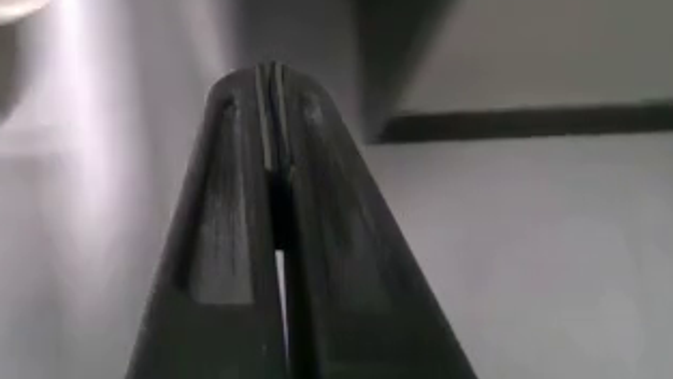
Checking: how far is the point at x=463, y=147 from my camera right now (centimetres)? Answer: It's 106.3 centimetres away.
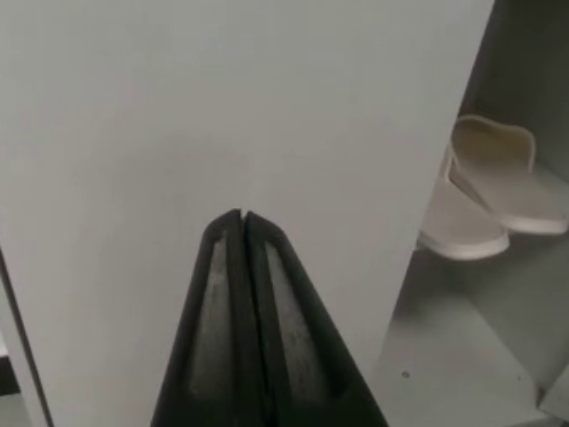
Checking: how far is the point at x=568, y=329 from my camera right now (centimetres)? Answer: It's 62.1 centimetres away.
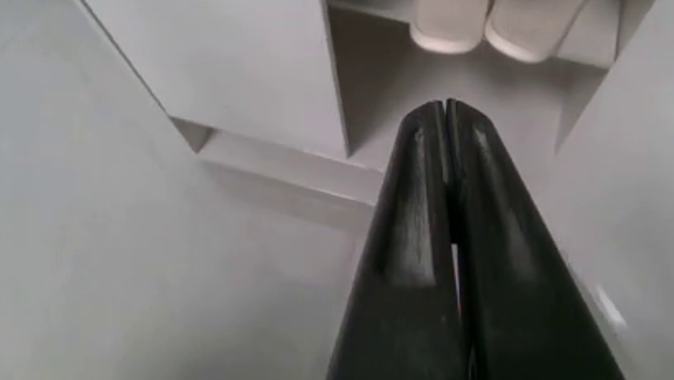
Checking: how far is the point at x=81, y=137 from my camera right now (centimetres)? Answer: It's 108.5 centimetres away.
